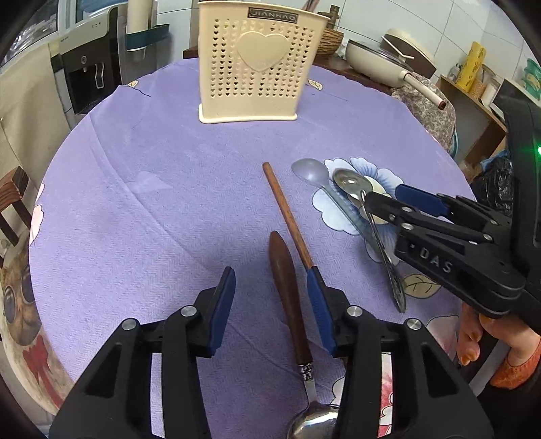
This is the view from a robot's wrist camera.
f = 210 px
The dark wooden handle @ <287, 297> is at a depth of 13 cm.
The single wooden chopstick @ <286, 216> is at a depth of 17 cm.
The range from the camera to the cream perforated utensil holder @ <257, 68> is 19 cm.
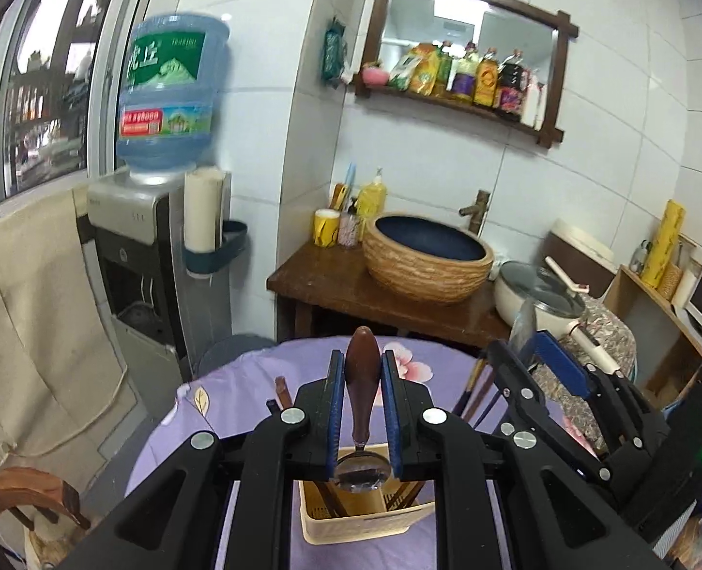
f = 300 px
The wooden-handled spoon @ <361, 381> is at a depth of 11 cm.
The purple flowered cloth @ <236, 396> is at a depth of 42 cm.
The range from the camera to the woven basin @ <427, 258> is 68 cm.
